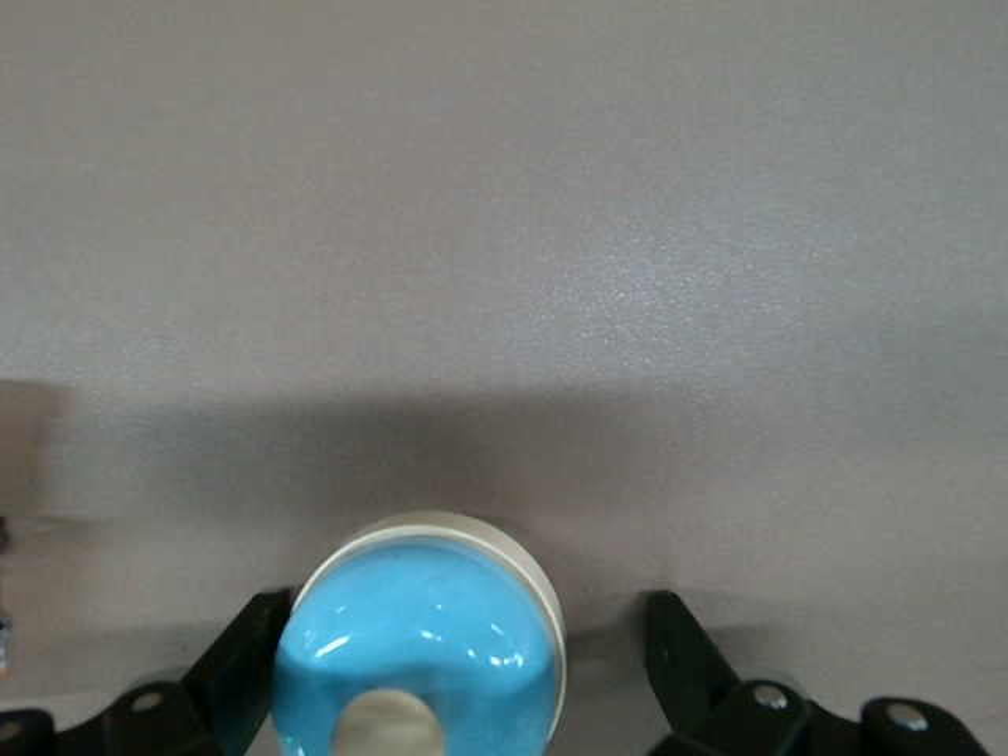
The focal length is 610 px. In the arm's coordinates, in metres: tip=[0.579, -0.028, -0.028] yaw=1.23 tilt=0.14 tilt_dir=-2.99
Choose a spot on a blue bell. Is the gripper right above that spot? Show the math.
Blue bell: pixel (416, 644)
Going straight down, the gripper lands at: (467, 602)
Error right in the picture ≈ -0.003 m
Error up in the picture ≈ 0.008 m, after correcting for the viewing angle (in raw pixels, the point is below the landing spot)
Picture right, in the arm's axes = (cos(yaw), sin(yaw)) = (cos(1.23), sin(1.23)) = (0.334, 0.942)
Picture up, in the arm's axes = (-sin(yaw), cos(yaw)) = (-0.942, 0.334)
Move = error right · picture right + error up · picture up = -0.003 · (0.334, 0.942) + 0.008 · (-0.942, 0.334) = (-0.009, 0.000) m
Target = tip + move = (0.579, -0.028) + (-0.009, 0.000) = (0.570, -0.028) m
Length of the move = √((-0.009)² + 0.000²) = 0.009 m
Lined up (within 0.02 m)? 0.009 < 0.02, so yes
